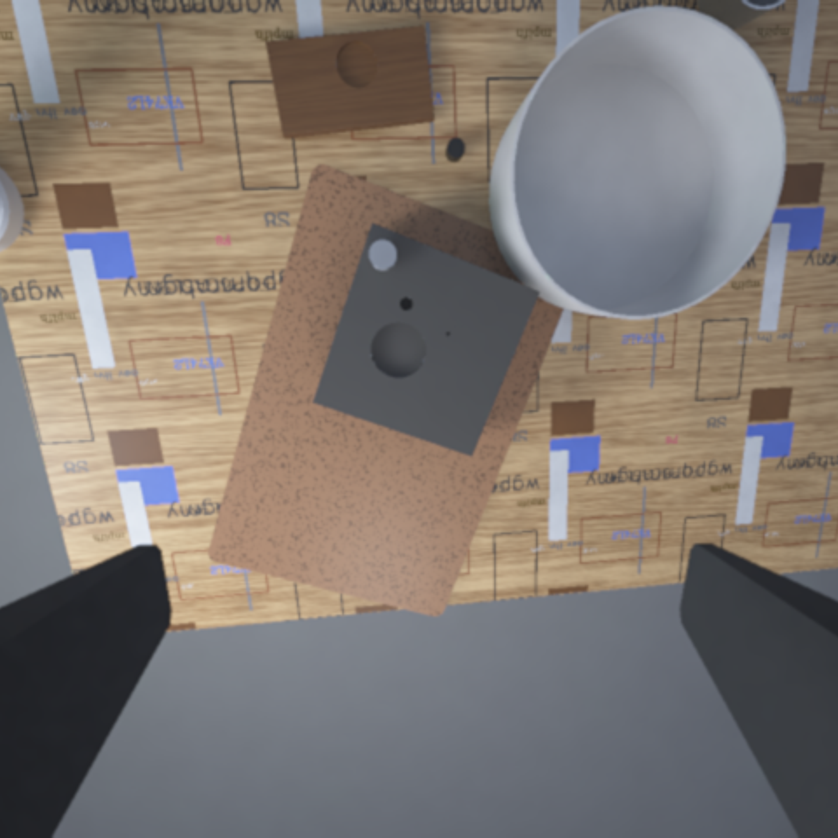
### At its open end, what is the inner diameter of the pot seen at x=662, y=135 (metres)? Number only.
0.236

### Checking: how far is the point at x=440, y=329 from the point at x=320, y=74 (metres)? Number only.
0.259

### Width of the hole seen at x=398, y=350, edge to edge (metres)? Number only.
0.051

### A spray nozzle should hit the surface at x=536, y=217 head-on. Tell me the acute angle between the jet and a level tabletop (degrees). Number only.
90

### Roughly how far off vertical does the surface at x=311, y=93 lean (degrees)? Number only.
90

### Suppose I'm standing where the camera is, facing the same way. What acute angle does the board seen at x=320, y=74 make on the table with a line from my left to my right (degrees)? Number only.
8

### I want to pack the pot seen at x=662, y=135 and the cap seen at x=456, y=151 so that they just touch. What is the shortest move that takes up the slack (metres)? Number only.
0.031

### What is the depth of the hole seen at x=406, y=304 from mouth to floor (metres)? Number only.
0.010

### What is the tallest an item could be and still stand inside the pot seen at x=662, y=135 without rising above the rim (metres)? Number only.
0.091

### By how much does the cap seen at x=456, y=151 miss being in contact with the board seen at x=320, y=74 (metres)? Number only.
0.024

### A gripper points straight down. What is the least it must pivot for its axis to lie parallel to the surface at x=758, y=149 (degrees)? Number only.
1

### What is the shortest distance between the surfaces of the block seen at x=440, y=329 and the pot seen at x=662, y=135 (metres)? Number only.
0.007

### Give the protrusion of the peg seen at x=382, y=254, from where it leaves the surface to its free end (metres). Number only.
0.038

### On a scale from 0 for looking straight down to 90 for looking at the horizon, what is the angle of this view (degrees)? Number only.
15

